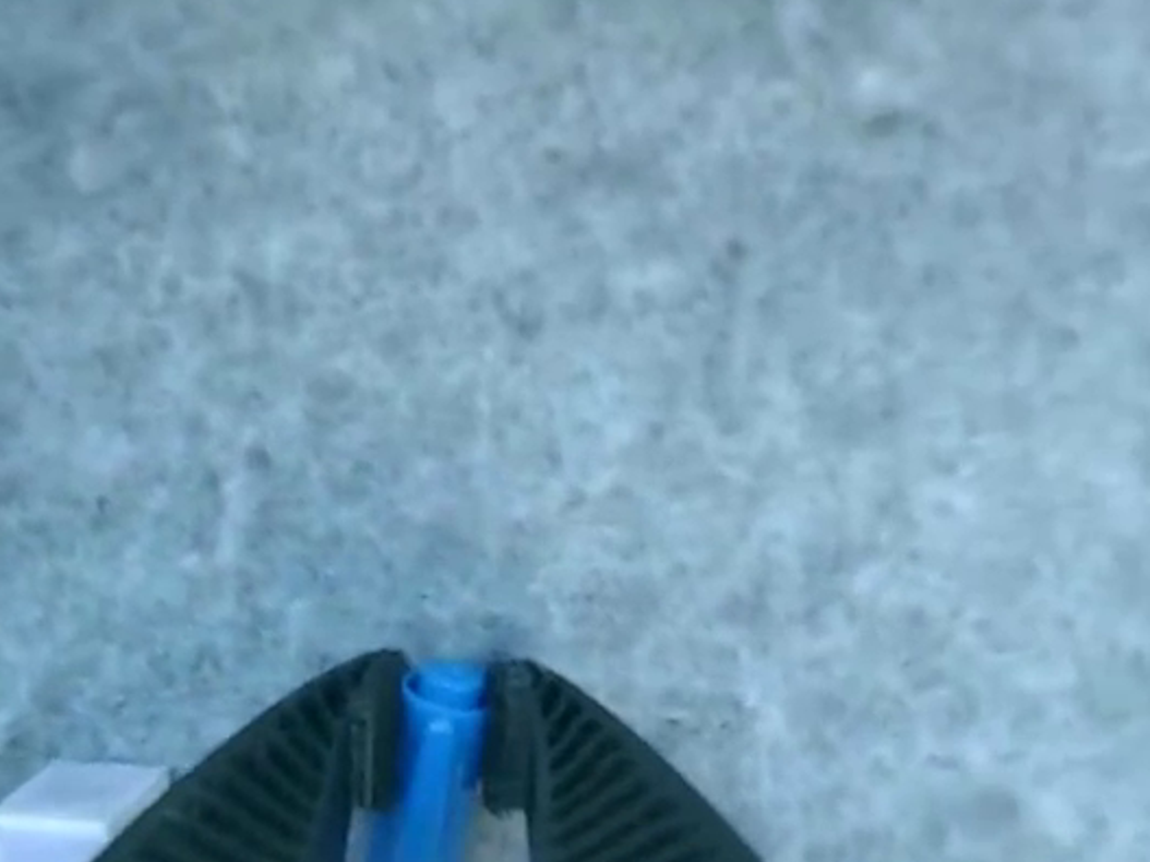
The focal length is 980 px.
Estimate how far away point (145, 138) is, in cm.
10.9
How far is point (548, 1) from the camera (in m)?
0.102
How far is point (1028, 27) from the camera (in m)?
0.098
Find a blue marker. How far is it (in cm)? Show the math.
Pixel: (417, 836)
Edge pixels: (371, 830), (462, 851)
Apparent size = sqrt((462 - 371)**2 + (851 - 830)**2) = 93 px
Physical size ~ 1.1 cm
Depth = focal length * physical size / apparent size = 980 * 1.1 / 93 = 11.6 cm
